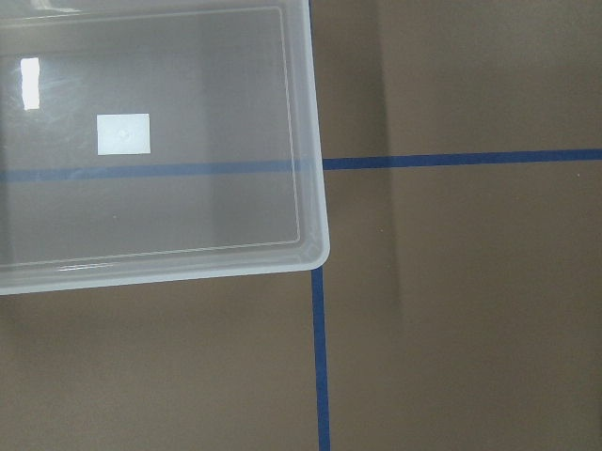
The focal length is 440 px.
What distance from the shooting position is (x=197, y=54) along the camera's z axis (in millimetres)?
386

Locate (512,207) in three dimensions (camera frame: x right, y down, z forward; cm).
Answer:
(19.0, -1.9, 39.5)

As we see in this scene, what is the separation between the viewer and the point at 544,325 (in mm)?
395

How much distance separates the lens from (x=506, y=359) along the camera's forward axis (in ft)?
1.291

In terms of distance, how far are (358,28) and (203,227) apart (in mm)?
226

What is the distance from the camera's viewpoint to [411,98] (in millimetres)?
393

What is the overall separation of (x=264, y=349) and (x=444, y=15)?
13.43 inches

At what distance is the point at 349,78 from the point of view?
1.284ft

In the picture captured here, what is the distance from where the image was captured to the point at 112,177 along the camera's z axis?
382mm

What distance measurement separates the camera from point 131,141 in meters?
0.383

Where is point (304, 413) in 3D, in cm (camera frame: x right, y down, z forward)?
(0.2, 16.4, 38.6)

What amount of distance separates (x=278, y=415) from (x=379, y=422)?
0.089 m

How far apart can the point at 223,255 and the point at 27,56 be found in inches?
9.60

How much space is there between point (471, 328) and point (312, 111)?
0.244 m

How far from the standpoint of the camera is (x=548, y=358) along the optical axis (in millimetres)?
395

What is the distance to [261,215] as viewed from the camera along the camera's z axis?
15.24 inches

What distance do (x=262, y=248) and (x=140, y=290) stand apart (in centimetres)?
11.3

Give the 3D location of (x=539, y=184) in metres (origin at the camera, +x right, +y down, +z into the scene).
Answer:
(0.216, -0.039, 0.397)
